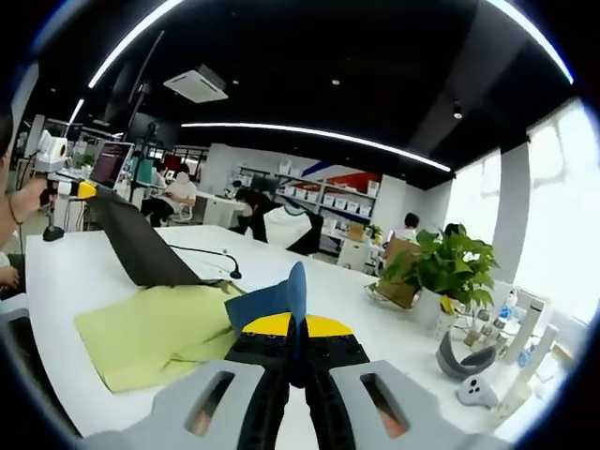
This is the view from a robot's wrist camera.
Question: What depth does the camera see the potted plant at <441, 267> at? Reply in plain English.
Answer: Approximately 1.6 feet.

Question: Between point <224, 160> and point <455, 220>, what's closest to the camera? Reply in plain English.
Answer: It looks like point <455, 220> is nearer.

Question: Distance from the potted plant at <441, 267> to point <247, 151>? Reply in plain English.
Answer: That's roughly 19.1 feet.

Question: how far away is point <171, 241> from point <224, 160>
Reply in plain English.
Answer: 18.1 feet

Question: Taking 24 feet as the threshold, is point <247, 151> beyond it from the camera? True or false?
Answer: false

